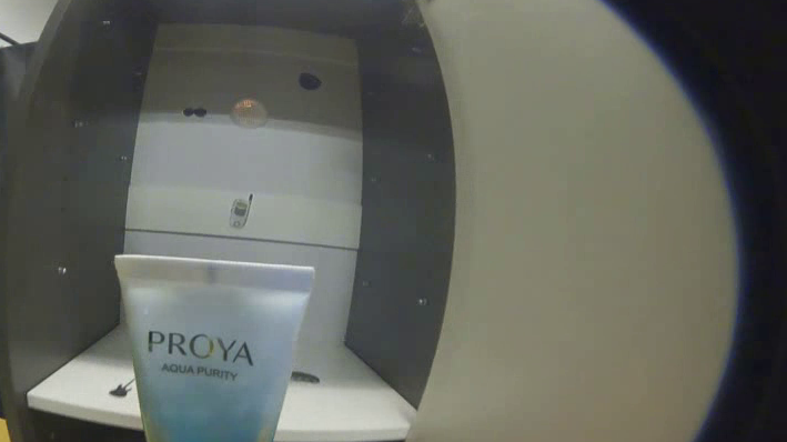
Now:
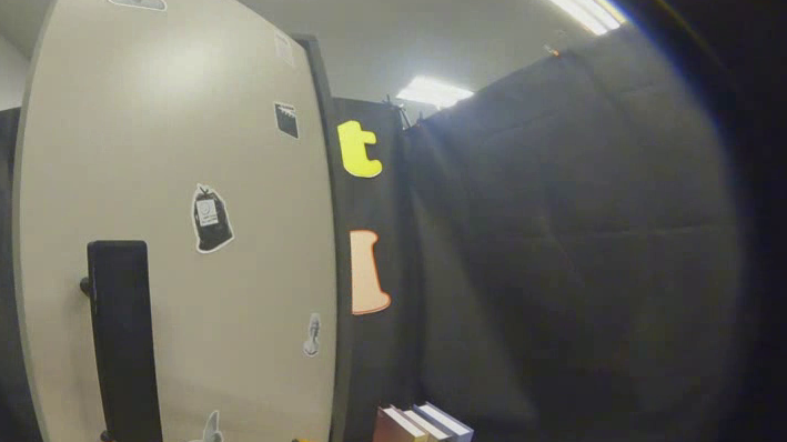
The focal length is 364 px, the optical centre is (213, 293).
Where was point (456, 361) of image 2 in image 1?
hidden
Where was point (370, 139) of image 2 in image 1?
hidden
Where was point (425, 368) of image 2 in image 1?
hidden
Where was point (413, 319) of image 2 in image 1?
hidden
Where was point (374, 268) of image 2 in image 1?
hidden
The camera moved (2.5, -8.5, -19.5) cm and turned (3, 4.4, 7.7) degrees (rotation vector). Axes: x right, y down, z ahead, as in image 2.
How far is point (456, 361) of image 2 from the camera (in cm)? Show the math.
In image 1: hidden, so can't triangulate
Estimated depth ≈ 97.5 cm
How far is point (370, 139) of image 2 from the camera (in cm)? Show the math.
In image 1: hidden, so can't triangulate
Estimated depth ≈ 116.6 cm
